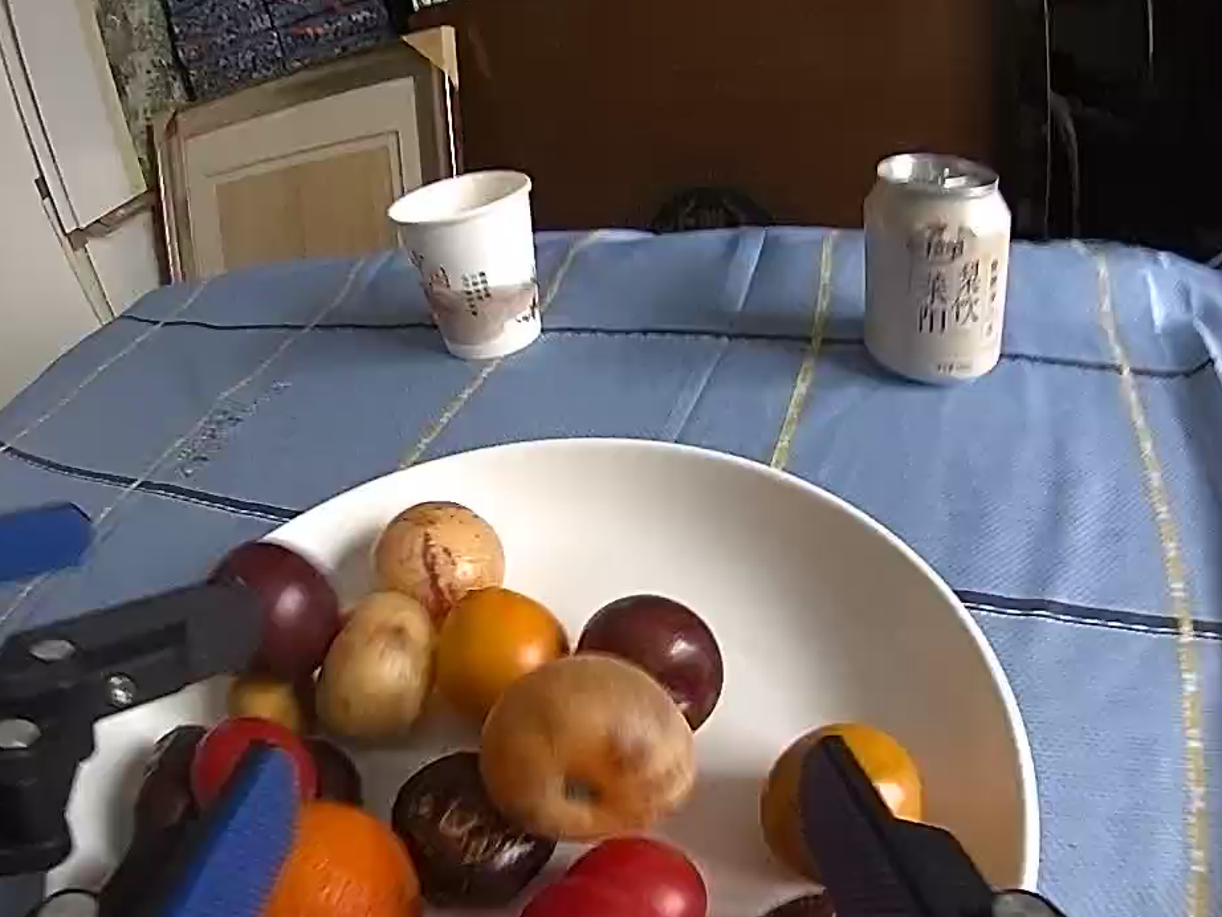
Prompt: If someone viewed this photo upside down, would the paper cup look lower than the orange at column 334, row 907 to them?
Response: yes

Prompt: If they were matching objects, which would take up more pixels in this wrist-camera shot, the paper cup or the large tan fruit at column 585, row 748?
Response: the large tan fruit

